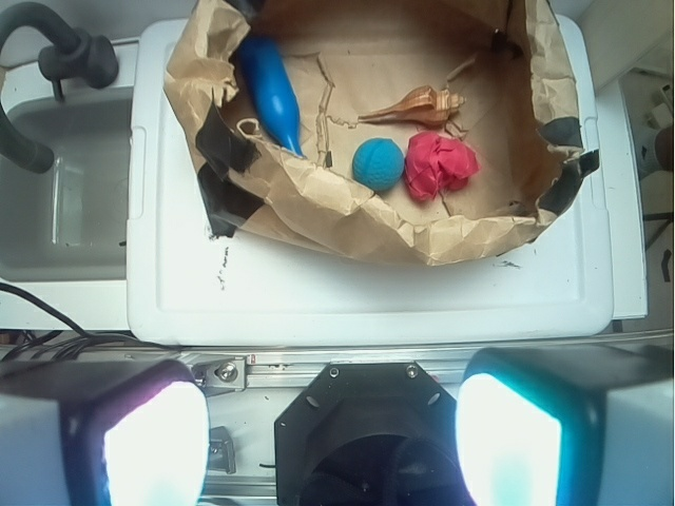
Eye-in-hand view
Measured from the camera, the closer of the point at 193,51 and the ball seen at 379,163 is the point at 193,51.
In camera coordinates, the point at 464,208 has a depth of 283 mm.
Comparing the point at 60,215 and the point at 434,183, the smaller distance from the camera belongs to the point at 434,183.
By my estimate, the point at 99,272 is 297 mm from the camera.
The point at 521,335 sits 271 mm from the camera.
Along the camera's viewing axis, the point at 157,106 is 289 mm out.
Straight-line distance, the point at 434,183 to the ball seen at 379,163: 44 mm.
